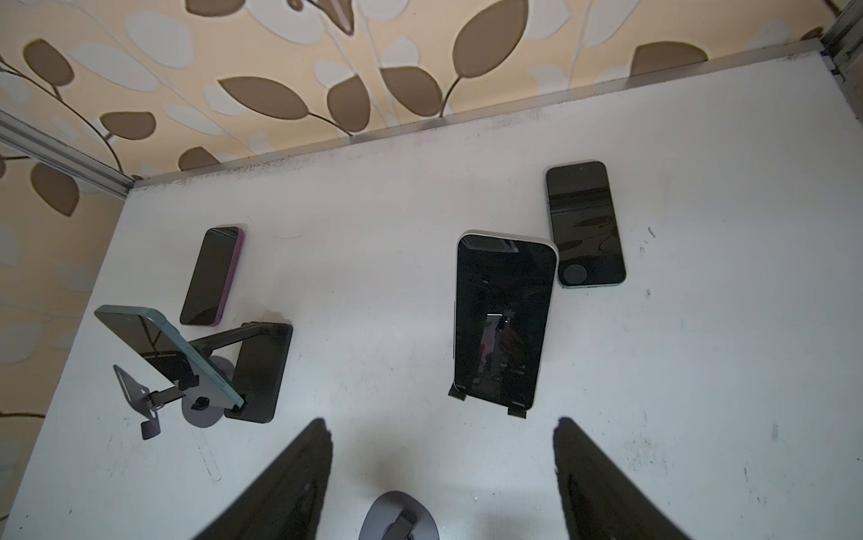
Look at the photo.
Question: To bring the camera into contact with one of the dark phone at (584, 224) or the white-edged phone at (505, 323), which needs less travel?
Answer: The white-edged phone

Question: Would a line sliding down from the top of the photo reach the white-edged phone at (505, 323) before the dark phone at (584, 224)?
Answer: No

